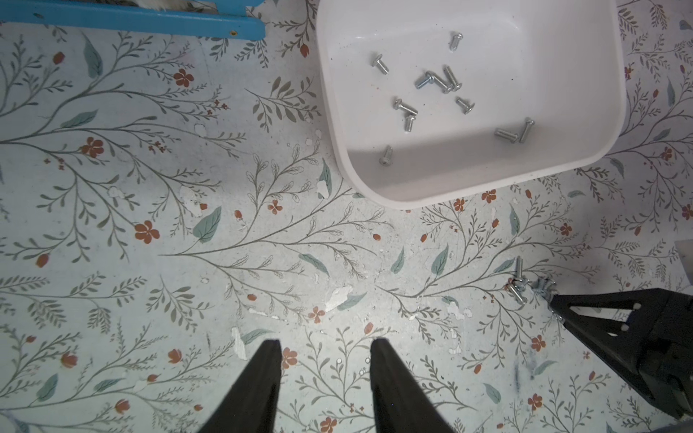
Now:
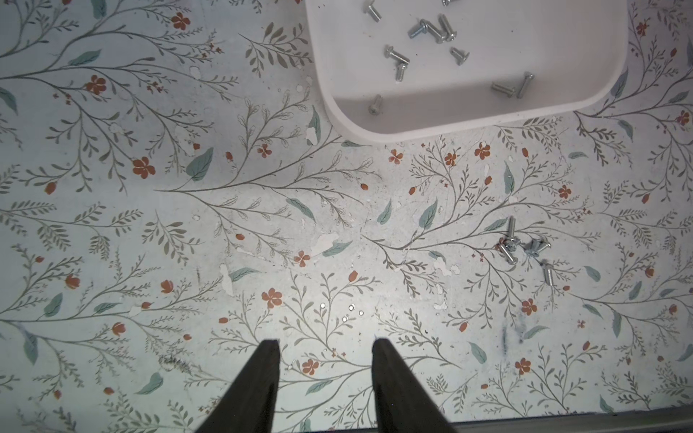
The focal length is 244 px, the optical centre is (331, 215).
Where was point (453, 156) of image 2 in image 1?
[461, 201]
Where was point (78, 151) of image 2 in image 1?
[73, 219]
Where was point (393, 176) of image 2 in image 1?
[404, 225]
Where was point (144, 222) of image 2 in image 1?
[149, 290]
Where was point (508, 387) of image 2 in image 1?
[522, 424]
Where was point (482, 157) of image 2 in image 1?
[489, 201]
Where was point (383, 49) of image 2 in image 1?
[392, 101]
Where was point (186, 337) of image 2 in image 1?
[197, 407]
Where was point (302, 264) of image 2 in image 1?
[317, 320]
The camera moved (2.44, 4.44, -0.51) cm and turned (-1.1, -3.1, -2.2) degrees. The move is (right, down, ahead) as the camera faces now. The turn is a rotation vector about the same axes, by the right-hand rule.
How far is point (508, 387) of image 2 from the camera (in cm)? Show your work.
In image 1: (522, 424)
Lens distortion: small, but non-square pixels can throw off triangulation
Depth ≈ 27.4 cm
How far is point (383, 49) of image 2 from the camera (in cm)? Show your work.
In image 1: (392, 101)
Lens distortion: small, but non-square pixels can throw off triangulation
Depth ≈ 23.4 cm
